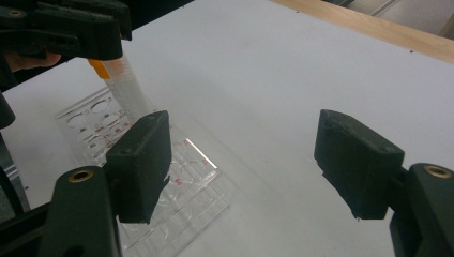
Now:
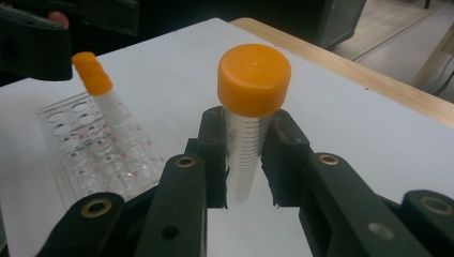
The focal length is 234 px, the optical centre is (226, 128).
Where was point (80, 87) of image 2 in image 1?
[94, 80]
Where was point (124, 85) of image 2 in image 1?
[139, 73]
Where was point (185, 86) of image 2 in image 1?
[205, 68]
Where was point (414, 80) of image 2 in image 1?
[441, 34]
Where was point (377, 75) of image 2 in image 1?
[419, 34]
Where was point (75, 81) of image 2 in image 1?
[86, 75]
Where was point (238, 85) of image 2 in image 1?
moved
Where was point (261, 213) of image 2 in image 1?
[314, 207]
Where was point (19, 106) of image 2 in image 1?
[33, 108]
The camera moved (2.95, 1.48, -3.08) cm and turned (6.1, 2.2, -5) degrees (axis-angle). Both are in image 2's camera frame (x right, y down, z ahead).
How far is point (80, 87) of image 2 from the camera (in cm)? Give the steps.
Match in image 1: (94, 80)
Lens distortion: small
Without the rotation = (94, 80) rotated by (-6.1, -2.2, 5) degrees = (88, 93)
Shift in x = 88 - 80 = 8 px, too small to triangulate
Estimated depth ~ 38.7 cm
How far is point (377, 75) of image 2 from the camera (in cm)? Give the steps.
Match in image 1: (419, 34)
Lens distortion: small
Without the rotation = (419, 34) rotated by (-6.1, -2.2, 5) degrees = (405, 80)
Shift in x = 405 - 377 = 28 px
Pixels from centre = 405 - 226 = 179 px
Depth = (focal length * move right - pixels from centre * move ahead) / shift = (234 * 2.95 - 179 * (-3.08)) / 28 = (690.3 - (-551.32)) / 28 = 1241.62 / 28 = 44.3 cm
